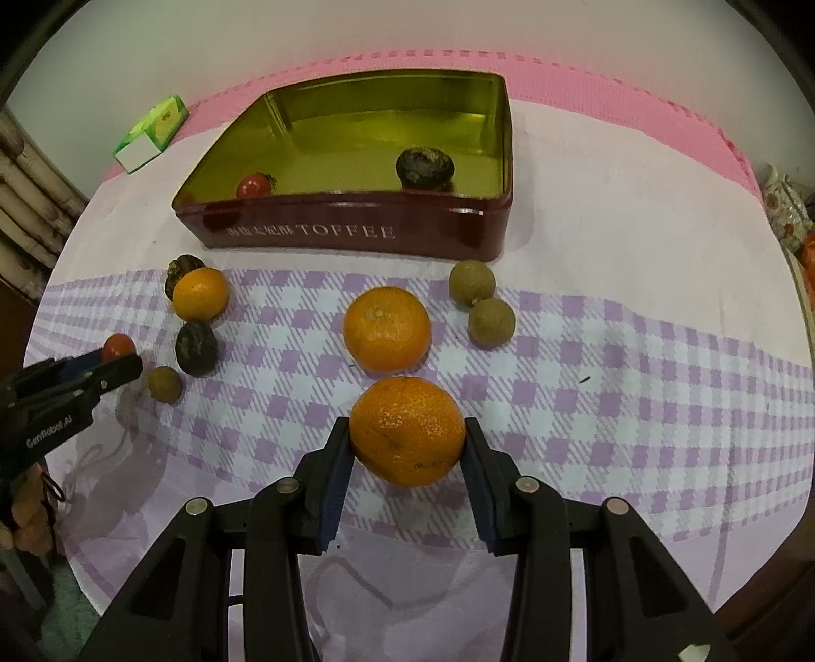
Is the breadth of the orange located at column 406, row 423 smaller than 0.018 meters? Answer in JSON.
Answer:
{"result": false}
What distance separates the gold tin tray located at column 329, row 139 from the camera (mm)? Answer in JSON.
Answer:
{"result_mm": 241}
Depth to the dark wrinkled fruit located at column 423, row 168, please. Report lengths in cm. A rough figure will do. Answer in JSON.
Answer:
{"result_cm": 18}
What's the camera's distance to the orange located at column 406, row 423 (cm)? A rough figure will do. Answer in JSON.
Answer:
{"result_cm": 10}
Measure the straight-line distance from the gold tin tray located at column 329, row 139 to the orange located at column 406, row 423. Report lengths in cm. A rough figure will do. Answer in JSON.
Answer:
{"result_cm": 27}
